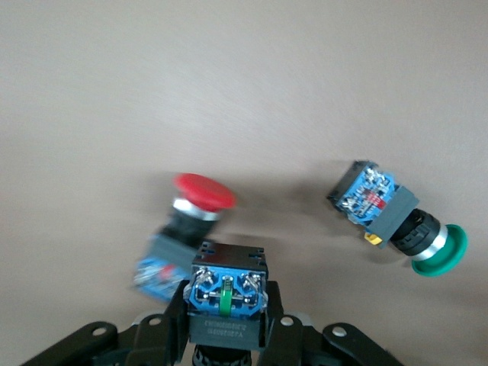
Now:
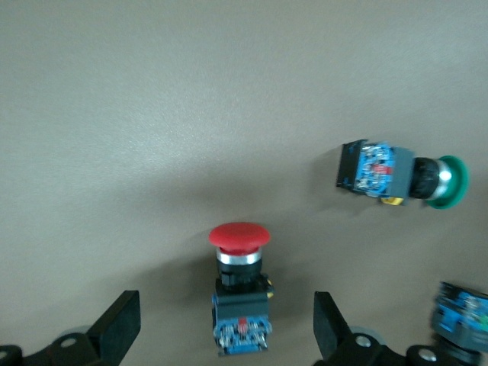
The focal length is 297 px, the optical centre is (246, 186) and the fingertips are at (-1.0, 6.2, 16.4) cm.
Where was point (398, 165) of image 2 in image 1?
[393, 204]
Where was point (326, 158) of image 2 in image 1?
[332, 166]
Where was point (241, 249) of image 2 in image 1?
[196, 201]
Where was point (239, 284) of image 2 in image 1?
[177, 231]
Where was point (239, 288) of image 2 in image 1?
[176, 235]
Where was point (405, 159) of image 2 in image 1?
[404, 202]
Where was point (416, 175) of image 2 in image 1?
[409, 226]
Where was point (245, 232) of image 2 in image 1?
[211, 189]
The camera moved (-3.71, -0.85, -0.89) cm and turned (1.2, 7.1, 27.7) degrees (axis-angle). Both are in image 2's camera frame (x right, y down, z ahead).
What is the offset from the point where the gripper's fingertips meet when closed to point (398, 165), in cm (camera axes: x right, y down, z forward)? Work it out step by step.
In image 1: (393, 204)
Lens distortion: small
Corrected for the turn = (393, 204) rotated by (-1.2, -7.1, -27.7) degrees = (344, 151)
Disparity in x = 344 - 398 = -54 px
Pixels from centre = 344 - 246 = 98 px
Depth = (focal length * move right - pixels from centre * move ahead) / disparity = (297 * (-3.71) - 98 * (-0.89)) / (-54) = (-1101.87 - (-87.22)) / (-54) = -1014.65 / (-54) = 18.8 cm
Right of the camera = (x - centre x) * depth / focal length = (398 - 246) * 18.8 / 297 = 9.6 cm
Down from the camera = (y - centre y) * depth / focal length = (165 - 186) * 18.8 / 297 = -1.3 cm
Offset = (right, down, depth) - fingertips = (9.6, -1.3, 18.8) - (-1.0, 6.2, 16.4) = (10.6, -7.5, 2.4) cm
Between the fingers? no
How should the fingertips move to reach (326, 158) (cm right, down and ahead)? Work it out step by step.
In image 1: (332, 166)
Lens distortion: small
Corrected for the turn = (332, 166) rotated by (-1.2, -7.1, -27.7) degrees = (278, 144)
Disparity in x = 278 - 326 = -48 px
Pixels from centre = 278 - 246 = 32 px
Depth = (focal length * move right - pixels from centre * move ahead) / disparity = (297 * (-3.71) - 32 * (-0.89)) / (-48) = (-1101.87 - (-28.48)) / (-48) = -1073.39 / (-48) = 22.4 cm
Right of the camera = (x - centre x) * depth / focal length = (326 - 246) * 22.4 / 297 = 6.0 cm
Down from the camera = (y - centre y) * depth / focal length = (158 - 186) * 22.4 / 297 = -2.1 cm
Offset = (right, down, depth) - fingertips = (6.0, -2.1, 22.4) - (-1.0, 6.2, 16.4) = (7.0, -8.3, 6.0) cm
Between the fingers? no
